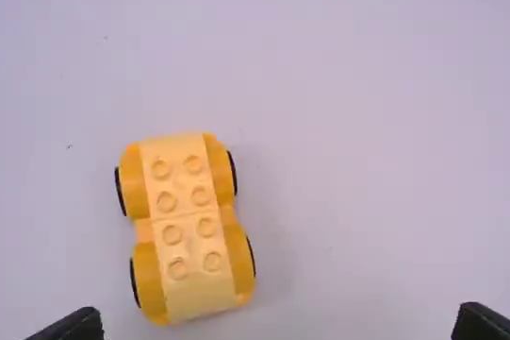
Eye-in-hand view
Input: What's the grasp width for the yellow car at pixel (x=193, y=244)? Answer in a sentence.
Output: I'd estimate 5.0cm.
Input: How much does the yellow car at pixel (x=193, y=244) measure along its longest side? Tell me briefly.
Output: Roughly 8.9cm.
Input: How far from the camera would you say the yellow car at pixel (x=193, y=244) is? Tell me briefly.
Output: 17.0cm from the camera.
